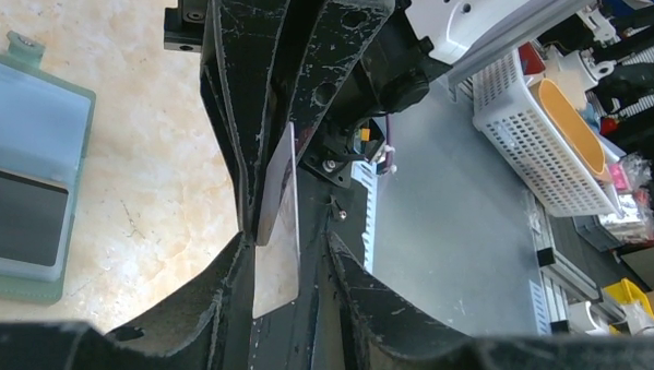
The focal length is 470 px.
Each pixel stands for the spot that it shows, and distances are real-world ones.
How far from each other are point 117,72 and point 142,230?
13.4cm

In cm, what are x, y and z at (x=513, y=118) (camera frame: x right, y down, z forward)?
(29.8, -10.8, 78.5)

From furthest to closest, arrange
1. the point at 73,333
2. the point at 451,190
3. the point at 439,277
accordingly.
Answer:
the point at 451,190 > the point at 439,277 > the point at 73,333

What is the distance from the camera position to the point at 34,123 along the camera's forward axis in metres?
0.289

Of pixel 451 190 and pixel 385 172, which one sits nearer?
pixel 385 172

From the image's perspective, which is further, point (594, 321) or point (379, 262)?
point (594, 321)

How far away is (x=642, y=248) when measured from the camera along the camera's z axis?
3.944 m

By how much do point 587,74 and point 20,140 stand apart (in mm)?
1359

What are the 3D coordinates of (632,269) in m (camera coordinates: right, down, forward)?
(2.443, 0.674, 3.994)

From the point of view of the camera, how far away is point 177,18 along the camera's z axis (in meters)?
0.201

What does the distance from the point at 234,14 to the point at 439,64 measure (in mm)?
341

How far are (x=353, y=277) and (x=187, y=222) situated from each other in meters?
0.277

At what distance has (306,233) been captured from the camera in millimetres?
443

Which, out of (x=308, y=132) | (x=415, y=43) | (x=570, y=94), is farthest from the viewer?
(x=570, y=94)

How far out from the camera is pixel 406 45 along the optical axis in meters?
0.435

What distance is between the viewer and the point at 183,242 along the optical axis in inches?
13.68

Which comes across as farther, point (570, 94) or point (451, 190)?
point (570, 94)

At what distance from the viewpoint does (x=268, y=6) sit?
133mm

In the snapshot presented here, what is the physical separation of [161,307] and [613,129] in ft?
17.369

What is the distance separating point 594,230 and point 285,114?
412.0cm

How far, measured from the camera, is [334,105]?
512mm

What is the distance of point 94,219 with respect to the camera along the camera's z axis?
0.305 metres

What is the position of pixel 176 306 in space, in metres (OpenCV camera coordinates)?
(-0.028, 0.022, 0.085)
